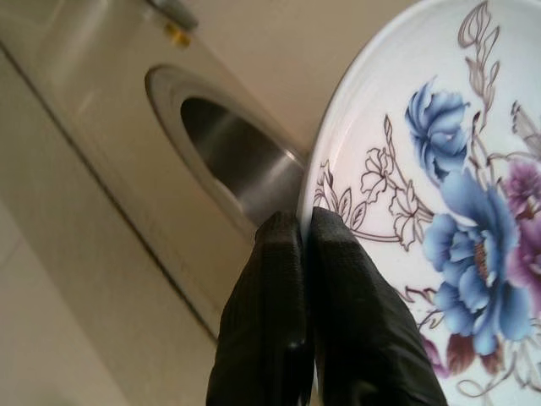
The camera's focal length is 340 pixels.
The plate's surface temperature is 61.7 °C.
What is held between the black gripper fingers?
The rim of a plate
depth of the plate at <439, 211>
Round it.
13 centimeters
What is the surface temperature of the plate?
The plate's surface temperature is 61.7 °C.
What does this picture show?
A black gripper holds the edge of a white plate with blue and purple flowers, with a beige counter and a metal sink behind it.
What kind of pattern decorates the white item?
Blue and purple flowers
